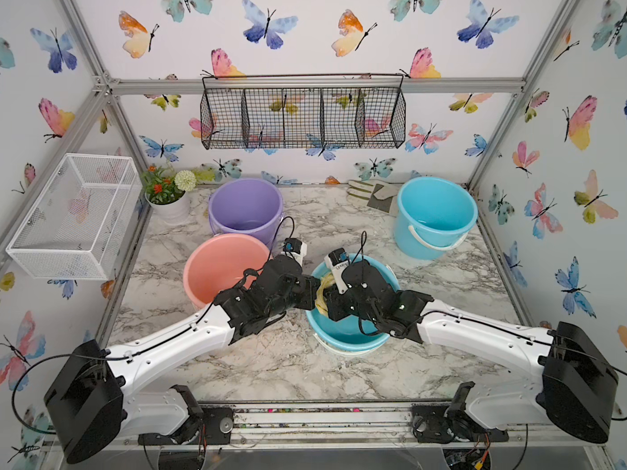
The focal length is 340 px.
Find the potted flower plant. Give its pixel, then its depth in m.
(166, 193), 1.020 m
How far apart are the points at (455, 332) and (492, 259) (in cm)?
64.9
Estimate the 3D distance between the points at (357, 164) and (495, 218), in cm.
50.2
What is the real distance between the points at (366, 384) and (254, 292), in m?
0.42
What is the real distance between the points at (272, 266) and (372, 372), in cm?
44.6
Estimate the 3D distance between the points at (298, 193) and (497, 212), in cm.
68.0
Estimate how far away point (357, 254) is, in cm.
71.2
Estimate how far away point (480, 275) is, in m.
1.01
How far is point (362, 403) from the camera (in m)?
0.79
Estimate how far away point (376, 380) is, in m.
0.82
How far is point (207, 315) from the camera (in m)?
0.53
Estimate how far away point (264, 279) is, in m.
0.60
